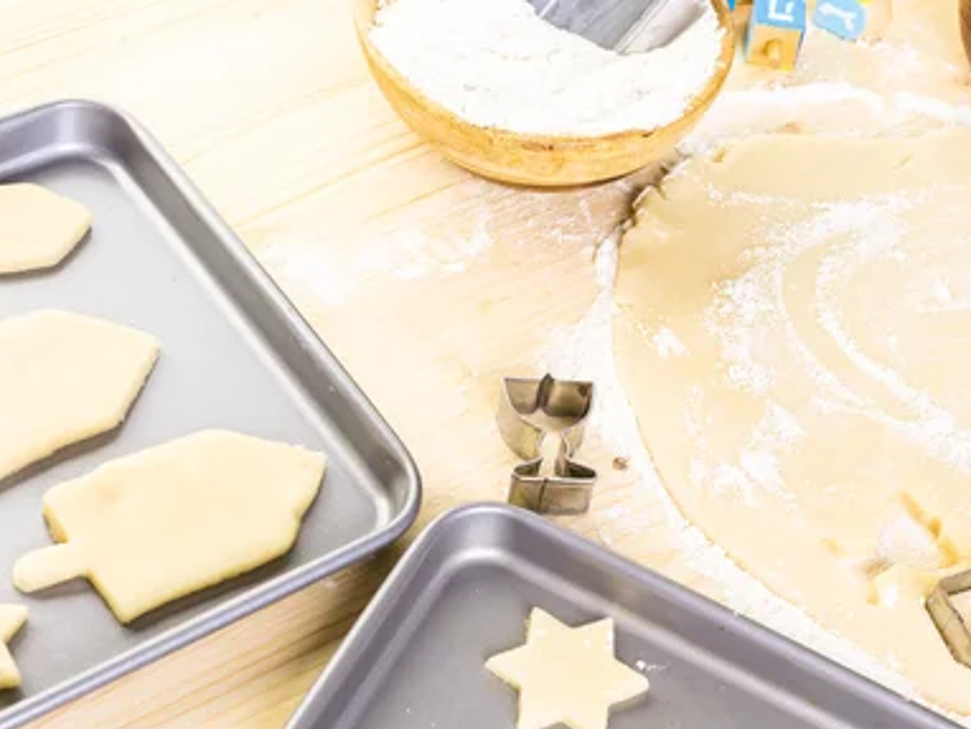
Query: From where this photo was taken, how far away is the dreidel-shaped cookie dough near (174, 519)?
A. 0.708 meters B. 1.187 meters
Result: A
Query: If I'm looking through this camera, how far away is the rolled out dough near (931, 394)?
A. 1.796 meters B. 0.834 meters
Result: B
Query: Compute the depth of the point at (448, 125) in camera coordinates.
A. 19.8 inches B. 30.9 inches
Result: B
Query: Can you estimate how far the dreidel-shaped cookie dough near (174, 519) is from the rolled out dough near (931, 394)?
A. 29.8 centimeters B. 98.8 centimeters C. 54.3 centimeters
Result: A
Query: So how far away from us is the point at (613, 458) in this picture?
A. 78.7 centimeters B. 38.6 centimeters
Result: A
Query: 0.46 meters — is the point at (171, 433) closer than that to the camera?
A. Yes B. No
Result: B
